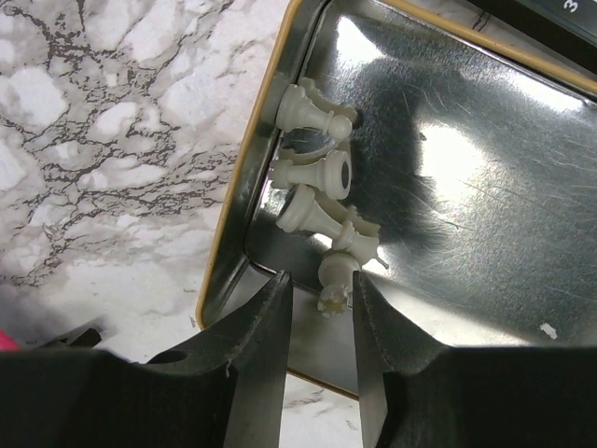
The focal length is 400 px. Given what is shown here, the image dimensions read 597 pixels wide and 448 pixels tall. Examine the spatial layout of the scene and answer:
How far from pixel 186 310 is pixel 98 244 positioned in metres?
0.05

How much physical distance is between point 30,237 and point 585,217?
241 millimetres

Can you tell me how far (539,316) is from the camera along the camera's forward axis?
0.531 feet

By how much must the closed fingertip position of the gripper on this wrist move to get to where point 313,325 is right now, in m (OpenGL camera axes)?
(-0.002, -0.021, -0.019)

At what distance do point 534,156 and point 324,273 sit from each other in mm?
89

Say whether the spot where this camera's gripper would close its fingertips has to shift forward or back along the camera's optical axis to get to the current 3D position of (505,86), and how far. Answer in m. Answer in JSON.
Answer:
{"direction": "back", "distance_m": 0.023}

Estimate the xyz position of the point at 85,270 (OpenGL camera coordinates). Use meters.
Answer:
(-0.102, -0.022, -0.206)

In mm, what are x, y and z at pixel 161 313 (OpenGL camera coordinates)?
(-68, -45, -209)

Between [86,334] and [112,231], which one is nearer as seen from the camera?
[112,231]

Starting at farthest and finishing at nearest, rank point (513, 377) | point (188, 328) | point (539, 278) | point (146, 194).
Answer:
point (188, 328) > point (146, 194) > point (539, 278) > point (513, 377)

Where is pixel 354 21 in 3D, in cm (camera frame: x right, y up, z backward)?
(1.8, 6.5, -12.9)

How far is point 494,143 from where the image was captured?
13.5 centimetres

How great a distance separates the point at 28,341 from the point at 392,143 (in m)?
0.23

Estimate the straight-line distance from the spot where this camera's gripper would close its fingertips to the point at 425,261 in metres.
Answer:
0.05

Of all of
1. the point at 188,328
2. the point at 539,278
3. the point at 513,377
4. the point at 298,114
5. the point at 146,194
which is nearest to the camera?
the point at 513,377

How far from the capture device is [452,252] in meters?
0.16

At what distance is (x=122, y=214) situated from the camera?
0.19 meters

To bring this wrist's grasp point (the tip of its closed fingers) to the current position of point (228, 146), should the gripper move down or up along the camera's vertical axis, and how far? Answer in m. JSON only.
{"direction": "up", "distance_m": 0.051}

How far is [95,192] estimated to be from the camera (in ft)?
0.60

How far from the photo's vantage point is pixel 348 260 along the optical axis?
0.16m

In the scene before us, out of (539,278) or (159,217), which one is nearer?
(539,278)

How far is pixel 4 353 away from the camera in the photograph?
0.122 ft

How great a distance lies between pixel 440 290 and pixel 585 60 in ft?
0.32

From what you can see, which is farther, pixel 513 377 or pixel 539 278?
pixel 539 278

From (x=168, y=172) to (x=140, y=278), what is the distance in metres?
0.06

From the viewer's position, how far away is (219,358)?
73mm

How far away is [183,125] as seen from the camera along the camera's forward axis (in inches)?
6.33
